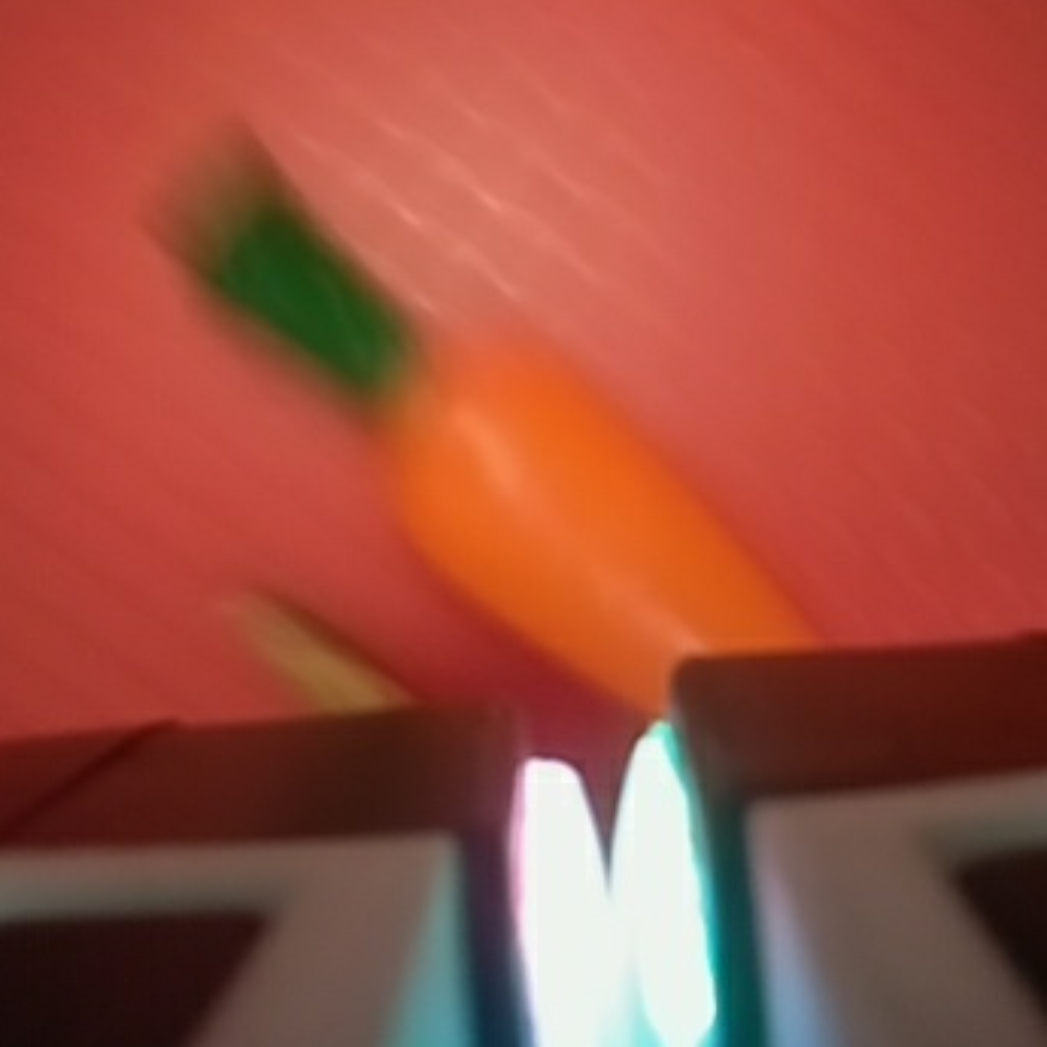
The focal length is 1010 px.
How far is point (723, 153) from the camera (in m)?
0.151
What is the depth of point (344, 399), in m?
0.146
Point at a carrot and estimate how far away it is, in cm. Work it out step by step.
Pixel: (532, 496)
Endpoints: (402, 523), (563, 362)
Span in pixels = √((563 - 402)² + (523 - 362)²) = 228 px
Physical span ≈ 3.2 cm
Distance = focal length × physical span / span in pixels = 1010 × 3.2 / 228 = 14.2 cm
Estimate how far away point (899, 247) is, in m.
0.152
